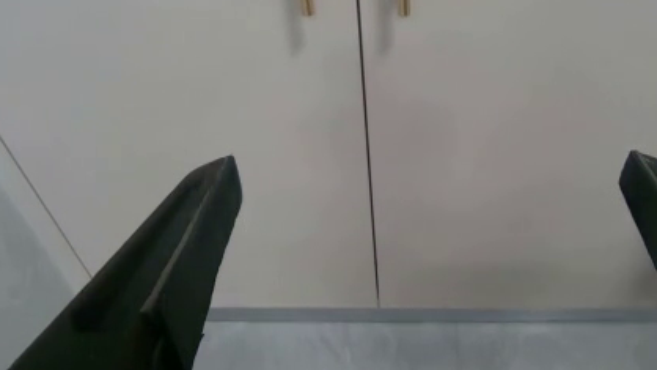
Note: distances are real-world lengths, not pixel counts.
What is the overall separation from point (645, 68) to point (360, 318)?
0.578m

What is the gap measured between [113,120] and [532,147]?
17.28 inches

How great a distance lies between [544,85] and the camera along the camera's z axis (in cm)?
46.9

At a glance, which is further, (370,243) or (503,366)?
(503,366)

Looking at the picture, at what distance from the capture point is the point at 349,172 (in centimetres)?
57.1

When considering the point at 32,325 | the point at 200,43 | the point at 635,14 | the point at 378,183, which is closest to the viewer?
the point at 635,14

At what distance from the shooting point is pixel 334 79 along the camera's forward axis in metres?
0.496

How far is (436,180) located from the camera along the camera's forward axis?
1.853ft

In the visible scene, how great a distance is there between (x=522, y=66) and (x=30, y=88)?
1.598ft

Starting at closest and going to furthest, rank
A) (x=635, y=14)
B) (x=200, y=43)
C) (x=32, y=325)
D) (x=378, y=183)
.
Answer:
(x=635, y=14)
(x=200, y=43)
(x=378, y=183)
(x=32, y=325)

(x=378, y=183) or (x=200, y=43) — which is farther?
(x=378, y=183)

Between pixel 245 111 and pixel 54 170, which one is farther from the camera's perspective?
pixel 54 170

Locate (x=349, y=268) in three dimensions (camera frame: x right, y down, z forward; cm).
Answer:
(3.1, 11.1, 68.1)

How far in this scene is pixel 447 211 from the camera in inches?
23.38

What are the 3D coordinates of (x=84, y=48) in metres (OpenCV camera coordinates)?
(-0.226, -0.128, 0.514)

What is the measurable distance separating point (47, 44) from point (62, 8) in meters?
0.045

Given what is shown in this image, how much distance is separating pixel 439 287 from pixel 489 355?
18.5 centimetres

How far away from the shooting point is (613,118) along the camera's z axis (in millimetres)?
483

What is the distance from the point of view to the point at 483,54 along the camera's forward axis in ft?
1.502

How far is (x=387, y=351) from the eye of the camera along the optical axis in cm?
80.6

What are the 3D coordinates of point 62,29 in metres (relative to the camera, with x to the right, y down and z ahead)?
(-0.240, -0.142, 0.504)

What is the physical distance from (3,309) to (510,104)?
646mm

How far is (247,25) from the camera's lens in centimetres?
47.3
